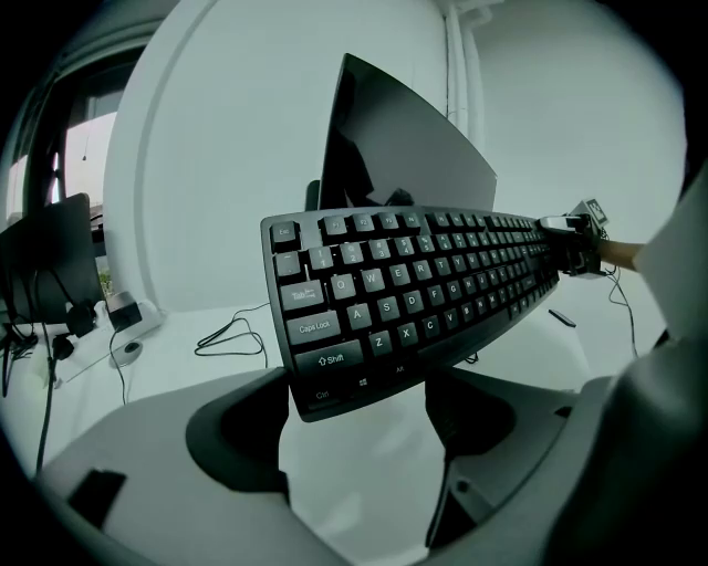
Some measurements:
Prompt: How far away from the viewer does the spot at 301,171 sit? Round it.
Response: I'd estimate 31 cm.

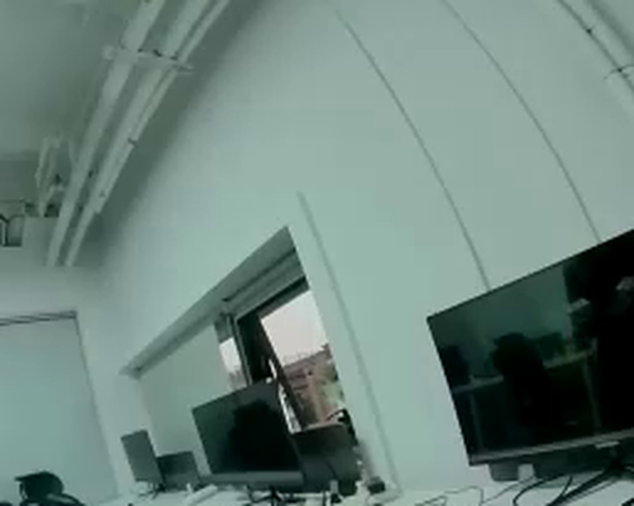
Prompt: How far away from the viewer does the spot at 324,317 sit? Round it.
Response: I'd estimate 139 cm.

